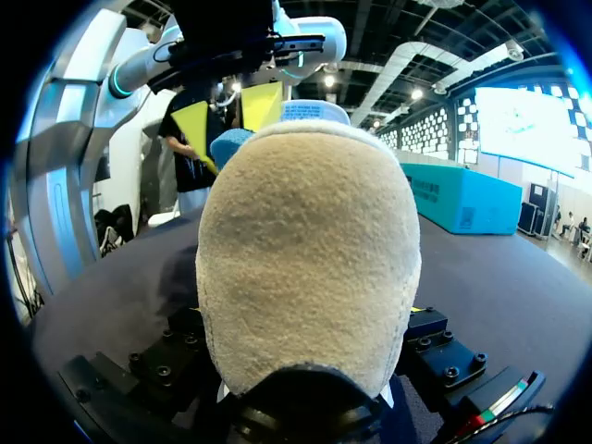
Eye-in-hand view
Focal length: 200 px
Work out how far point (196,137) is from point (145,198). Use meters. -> 3.055 m
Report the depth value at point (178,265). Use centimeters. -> 20.3 cm
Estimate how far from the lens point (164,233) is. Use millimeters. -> 298 mm
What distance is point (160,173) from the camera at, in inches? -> 79.8 in
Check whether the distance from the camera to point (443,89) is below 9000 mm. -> yep
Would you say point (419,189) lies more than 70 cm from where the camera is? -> nope
